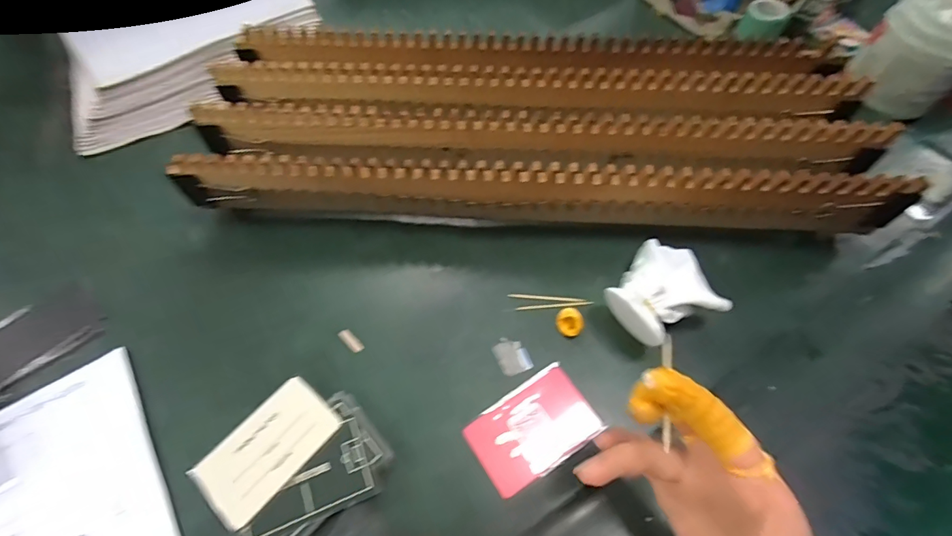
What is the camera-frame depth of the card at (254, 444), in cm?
30.2
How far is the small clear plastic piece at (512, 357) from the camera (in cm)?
35.1
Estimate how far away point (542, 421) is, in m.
0.322
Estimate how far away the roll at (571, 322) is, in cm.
35.6
